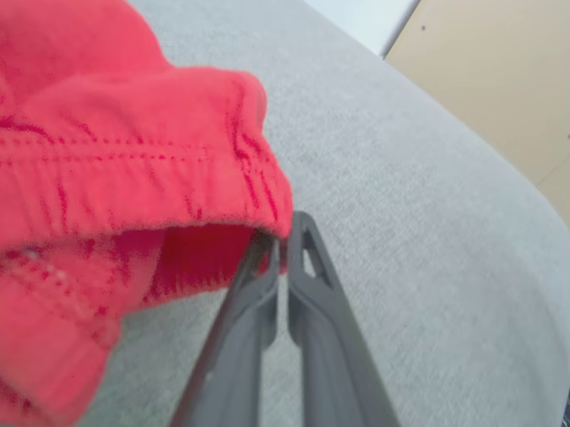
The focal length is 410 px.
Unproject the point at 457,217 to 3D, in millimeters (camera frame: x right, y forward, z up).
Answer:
(117, 277, -2)

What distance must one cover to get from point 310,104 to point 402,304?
0.143m

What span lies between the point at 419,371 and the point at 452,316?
0.047m

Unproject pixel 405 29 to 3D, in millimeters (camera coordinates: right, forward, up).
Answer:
(367, 1237, 560)

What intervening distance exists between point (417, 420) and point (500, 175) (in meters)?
0.285

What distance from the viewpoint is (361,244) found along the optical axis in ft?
0.673

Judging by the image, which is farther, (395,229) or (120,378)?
(395,229)

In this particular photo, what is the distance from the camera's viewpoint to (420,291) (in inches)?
8.18

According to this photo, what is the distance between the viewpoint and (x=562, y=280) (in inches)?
12.09

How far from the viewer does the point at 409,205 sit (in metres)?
0.253

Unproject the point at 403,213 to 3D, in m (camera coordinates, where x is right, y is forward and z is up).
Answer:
(0.071, 0.244, 0.000)

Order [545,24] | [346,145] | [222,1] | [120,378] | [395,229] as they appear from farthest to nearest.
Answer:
[545,24], [222,1], [346,145], [395,229], [120,378]

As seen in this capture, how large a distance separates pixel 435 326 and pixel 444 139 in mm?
207

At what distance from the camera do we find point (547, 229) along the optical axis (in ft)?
1.169

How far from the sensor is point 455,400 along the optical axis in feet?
0.590

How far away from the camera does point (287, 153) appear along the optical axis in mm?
219

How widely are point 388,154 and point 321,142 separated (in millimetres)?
62

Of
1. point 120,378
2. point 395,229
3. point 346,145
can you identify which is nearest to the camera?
point 120,378

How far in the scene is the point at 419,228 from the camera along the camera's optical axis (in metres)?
0.243

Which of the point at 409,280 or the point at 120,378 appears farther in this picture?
the point at 409,280

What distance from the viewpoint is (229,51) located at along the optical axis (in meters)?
0.265

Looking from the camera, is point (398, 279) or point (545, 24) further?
point (545, 24)

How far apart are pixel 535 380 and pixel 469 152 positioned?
212 millimetres
